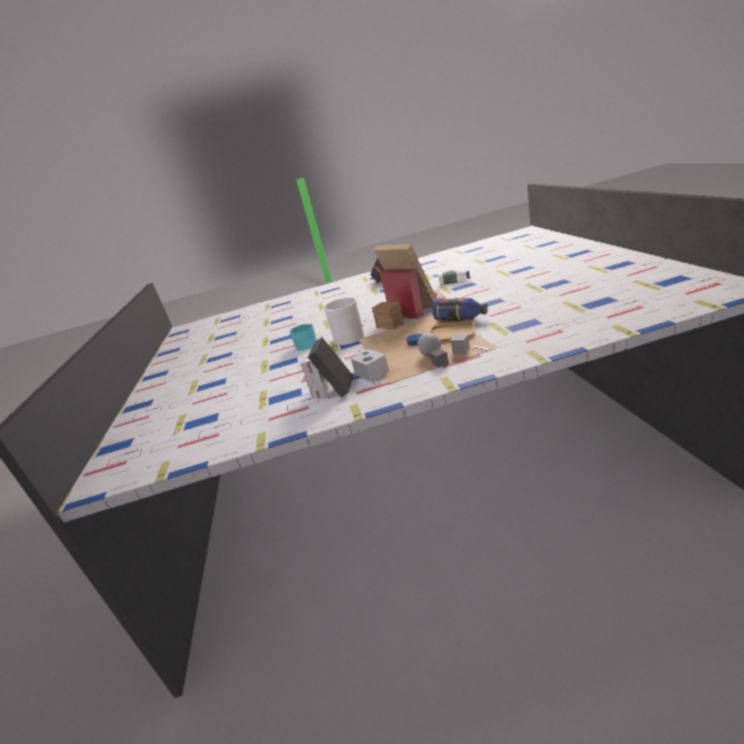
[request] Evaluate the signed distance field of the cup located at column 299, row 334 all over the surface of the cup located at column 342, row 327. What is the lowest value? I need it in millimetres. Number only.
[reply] 48
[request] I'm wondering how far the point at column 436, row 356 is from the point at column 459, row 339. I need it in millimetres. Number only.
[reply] 79
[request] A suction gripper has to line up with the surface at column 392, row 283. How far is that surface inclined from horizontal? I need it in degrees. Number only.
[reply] 90
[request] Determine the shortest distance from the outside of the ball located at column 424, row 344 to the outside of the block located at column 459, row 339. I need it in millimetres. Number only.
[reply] 24
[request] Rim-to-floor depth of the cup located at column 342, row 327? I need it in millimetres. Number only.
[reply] 105
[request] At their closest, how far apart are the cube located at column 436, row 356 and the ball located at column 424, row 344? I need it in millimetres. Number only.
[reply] 11
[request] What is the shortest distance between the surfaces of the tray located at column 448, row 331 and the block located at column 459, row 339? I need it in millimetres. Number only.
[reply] 35
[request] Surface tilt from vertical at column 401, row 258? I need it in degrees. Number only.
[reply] 21
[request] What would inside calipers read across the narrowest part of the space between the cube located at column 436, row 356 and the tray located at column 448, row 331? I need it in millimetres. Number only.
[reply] 89
